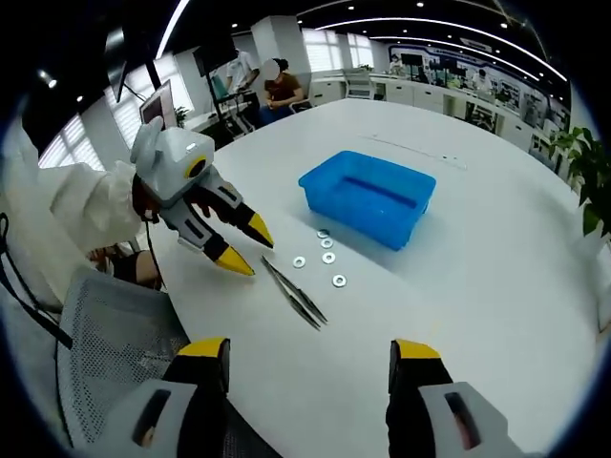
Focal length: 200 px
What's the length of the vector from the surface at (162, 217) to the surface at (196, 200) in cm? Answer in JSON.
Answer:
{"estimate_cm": 5.7}
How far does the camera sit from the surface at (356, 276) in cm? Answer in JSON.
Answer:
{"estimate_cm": 22.6}
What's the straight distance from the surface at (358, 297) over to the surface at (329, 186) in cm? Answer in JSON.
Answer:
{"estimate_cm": 19.3}
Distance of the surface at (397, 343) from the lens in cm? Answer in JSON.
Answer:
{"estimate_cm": 9.2}
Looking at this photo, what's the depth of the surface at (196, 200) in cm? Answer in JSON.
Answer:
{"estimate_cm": 22.7}
